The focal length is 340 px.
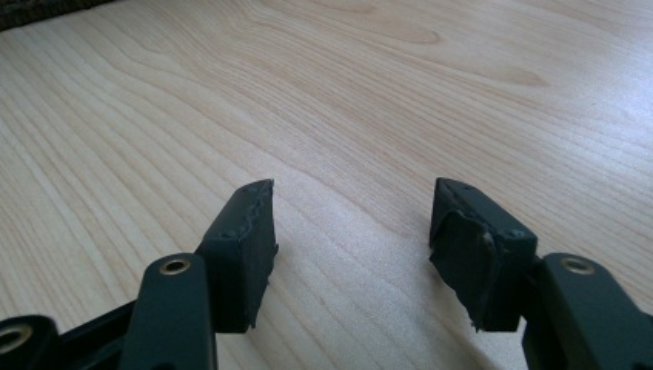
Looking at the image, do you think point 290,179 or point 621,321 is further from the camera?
point 290,179

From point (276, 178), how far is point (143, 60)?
0.110m

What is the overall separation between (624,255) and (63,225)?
190mm

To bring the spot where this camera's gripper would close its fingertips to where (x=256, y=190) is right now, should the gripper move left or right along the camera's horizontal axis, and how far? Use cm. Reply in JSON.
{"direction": "left", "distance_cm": 2.6}

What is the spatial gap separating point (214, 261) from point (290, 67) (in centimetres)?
11.9

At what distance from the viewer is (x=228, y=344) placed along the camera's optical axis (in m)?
0.096

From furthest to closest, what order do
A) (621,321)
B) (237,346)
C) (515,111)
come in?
(515,111) > (237,346) > (621,321)

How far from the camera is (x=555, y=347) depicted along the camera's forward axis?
0.059 m

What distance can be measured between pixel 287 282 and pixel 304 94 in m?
0.084

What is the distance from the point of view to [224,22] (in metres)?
0.186

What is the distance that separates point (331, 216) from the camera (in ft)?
0.381

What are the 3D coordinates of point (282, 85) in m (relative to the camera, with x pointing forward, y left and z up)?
(0.154, 0.020, 0.046)

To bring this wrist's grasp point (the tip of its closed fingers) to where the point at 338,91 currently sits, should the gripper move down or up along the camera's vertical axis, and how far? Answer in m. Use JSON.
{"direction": "up", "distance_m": 0.050}

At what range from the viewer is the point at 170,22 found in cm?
19.2

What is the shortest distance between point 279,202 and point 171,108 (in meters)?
0.075

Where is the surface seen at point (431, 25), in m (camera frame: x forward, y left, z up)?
(0.167, -0.054, 0.081)

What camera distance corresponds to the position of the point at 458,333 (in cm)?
9.3

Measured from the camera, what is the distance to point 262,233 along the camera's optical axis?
0.079 m

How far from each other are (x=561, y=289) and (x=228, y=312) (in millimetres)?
61

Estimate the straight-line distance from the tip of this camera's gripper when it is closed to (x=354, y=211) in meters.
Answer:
0.004

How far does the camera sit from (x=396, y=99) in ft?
0.468

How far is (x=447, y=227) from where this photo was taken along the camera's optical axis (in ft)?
0.273

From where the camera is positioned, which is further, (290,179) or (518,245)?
(290,179)

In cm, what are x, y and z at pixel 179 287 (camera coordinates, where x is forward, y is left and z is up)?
(5.7, 2.5, -1.7)

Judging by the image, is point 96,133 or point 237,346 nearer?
point 237,346

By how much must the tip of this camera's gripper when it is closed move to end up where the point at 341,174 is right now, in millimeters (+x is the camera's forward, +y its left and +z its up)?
(13, 3, 12)

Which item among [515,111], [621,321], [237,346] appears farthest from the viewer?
[515,111]
